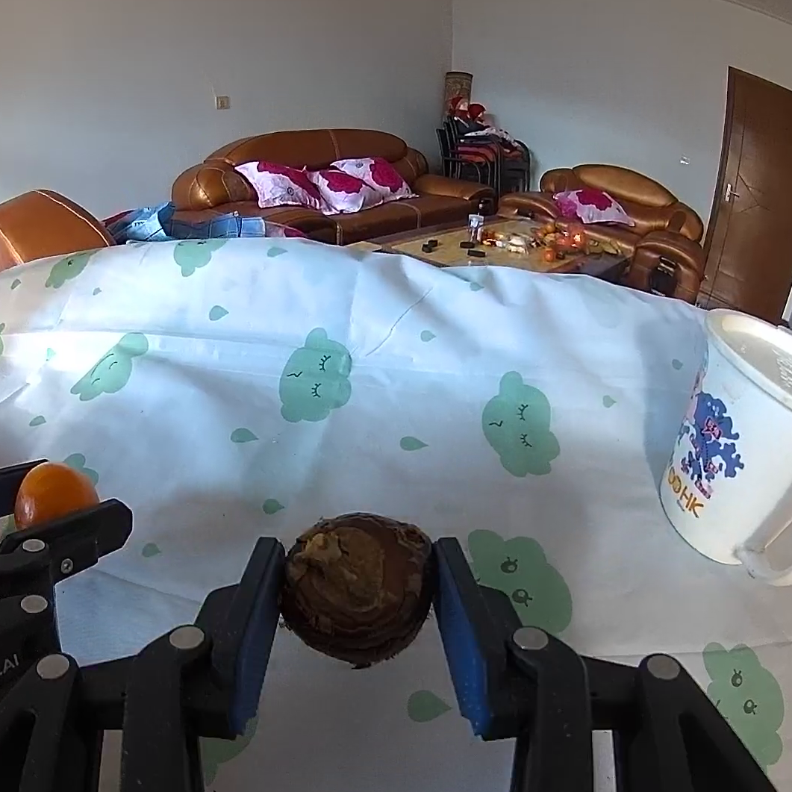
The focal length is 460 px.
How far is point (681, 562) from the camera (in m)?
0.167
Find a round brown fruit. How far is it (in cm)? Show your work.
Location: (358, 583)
Endpoints: (285, 567), (428, 608)
Span in pixels = √((428 − 285)² + (608 − 567)²) = 149 px
Physical span ≈ 3.5 cm
Depth = focal length × physical span ÷ span in pixels = 460 × 3.5 ÷ 149 = 10.8 cm
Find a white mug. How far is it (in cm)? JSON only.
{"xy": [719, 499], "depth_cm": 15.3}
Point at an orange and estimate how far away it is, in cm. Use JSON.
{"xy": [51, 492], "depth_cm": 13.2}
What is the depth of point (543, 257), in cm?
157.0
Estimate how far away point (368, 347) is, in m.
0.274
